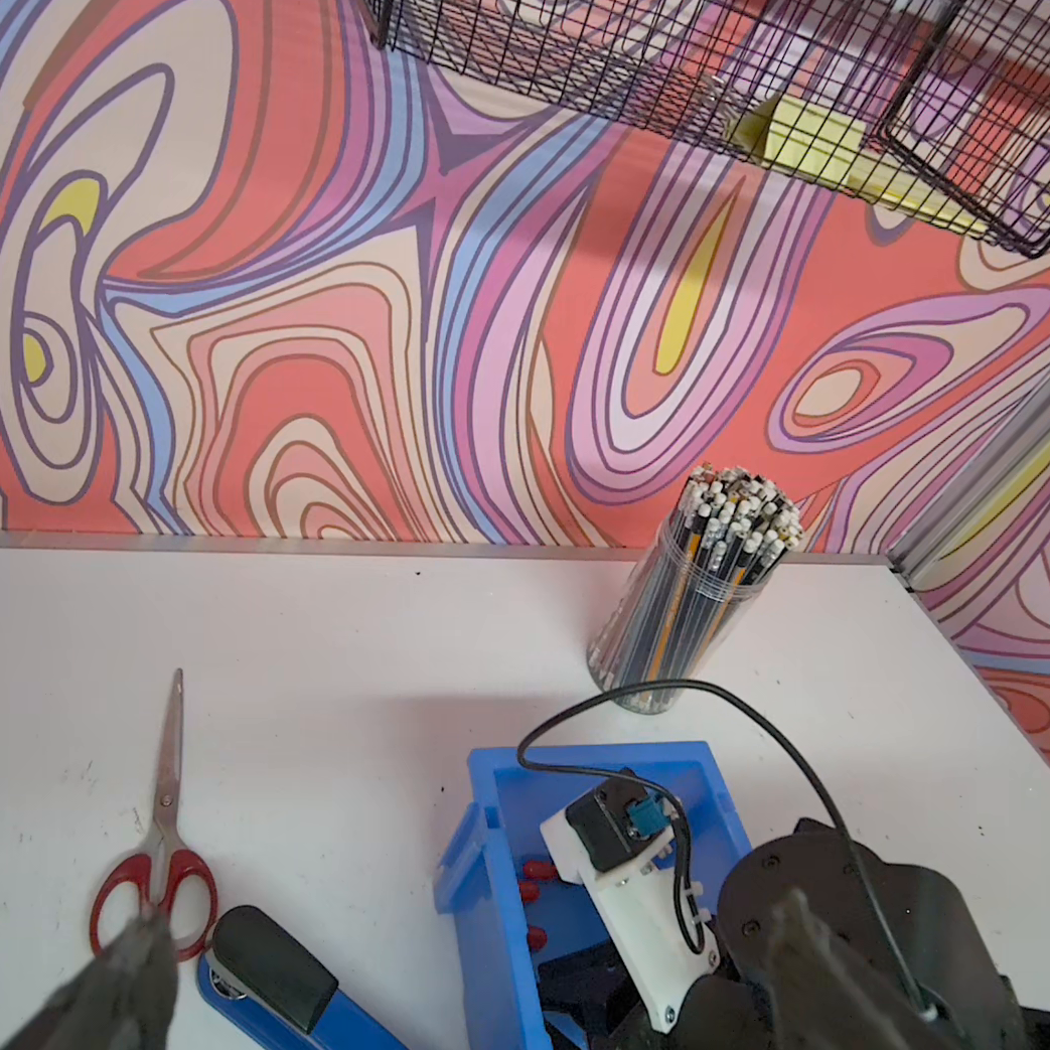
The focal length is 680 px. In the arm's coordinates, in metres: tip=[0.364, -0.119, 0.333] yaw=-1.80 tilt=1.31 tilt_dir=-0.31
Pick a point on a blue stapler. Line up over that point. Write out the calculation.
Blue stapler: at (270, 986)
Spot straight below the gripper: below the picture
Error right in the picture ≈ -0.017 m
Error up in the picture ≈ 0.073 m
Picture right, in the arm's axes = (cos(yaw), sin(yaw)) = (cos(-1.80), sin(-1.80)) = (-0.227, -0.974)
Picture up, in the arm's axes = (-sin(yaw), cos(yaw)) = (0.974, -0.227)
Move = error right · picture right + error up · picture up = -0.017 · (-0.227, -0.974) + 0.073 · (0.974, -0.227) = (0.075, 0.000) m
Target = tip + move = (0.364, -0.119) + (0.075, 0.000) = (0.439, -0.119) m
Length of the move = √(0.075² + 0.000²) = 0.075 m
Lined up to begin with (within 0.02 m)? 0.075 ≥ 0.02, so no
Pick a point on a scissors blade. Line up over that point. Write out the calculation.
Scissors blade: at (175, 700)
Spot straight below the gripper: below the picture
Error right in the picture ≈ -0.112 m
Error up in the picture ≈ 0.247 m
Picture right, in the arm's axes = (cos(yaw), sin(yaw)) = (cos(-1.80), sin(-1.80)) = (-0.227, -0.974)
Picture up, in the arm's axes = (-sin(yaw), cos(yaw)) = (0.974, -0.227)
Move = error right · picture right + error up · picture up = -0.112 · (-0.227, -0.974) + 0.247 · (0.974, -0.227) = (0.266, 0.053) m
Target = tip + move = (0.364, -0.119) + (0.266, 0.053) = (0.630, -0.066) m
Length of the move = √(0.266² + 0.053²) = 0.271 m
Lined up to begin with (within 0.02 m)? 0.271 ≥ 0.02, so no
